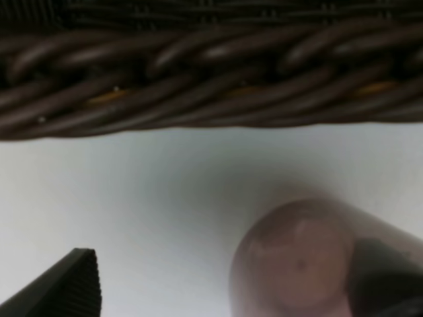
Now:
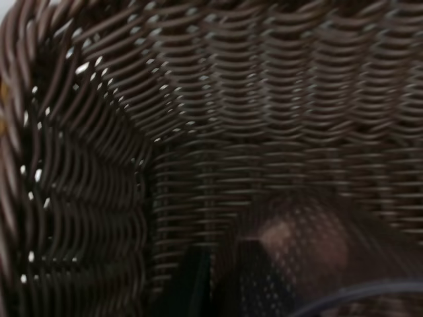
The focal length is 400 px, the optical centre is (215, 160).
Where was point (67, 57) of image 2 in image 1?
out of view
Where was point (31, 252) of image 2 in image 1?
out of view
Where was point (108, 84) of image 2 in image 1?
out of view
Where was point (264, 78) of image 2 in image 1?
out of view
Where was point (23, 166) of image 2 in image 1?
out of view
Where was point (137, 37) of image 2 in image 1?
out of view
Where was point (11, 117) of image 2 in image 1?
out of view
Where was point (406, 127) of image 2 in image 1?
out of view
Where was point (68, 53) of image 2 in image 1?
out of view
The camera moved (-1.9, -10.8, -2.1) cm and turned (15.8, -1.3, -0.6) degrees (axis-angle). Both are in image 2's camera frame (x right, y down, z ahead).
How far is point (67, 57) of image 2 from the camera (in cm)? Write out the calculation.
Match in image 1: out of view, so can't triangulate
Depth ~ 14.0 cm
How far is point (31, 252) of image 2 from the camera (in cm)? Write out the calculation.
Match in image 1: out of view, so can't triangulate
Depth ~ 11.8 cm
